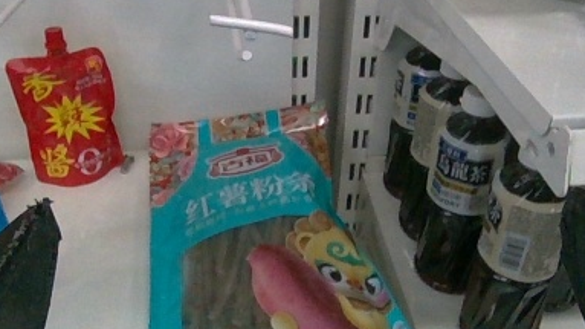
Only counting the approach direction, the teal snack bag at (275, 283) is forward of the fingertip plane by 10.2 in.
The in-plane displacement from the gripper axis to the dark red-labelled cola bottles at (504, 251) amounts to 7.5 in to the right and 10.8 in down.
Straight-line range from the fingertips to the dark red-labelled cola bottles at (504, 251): 16.8 in.
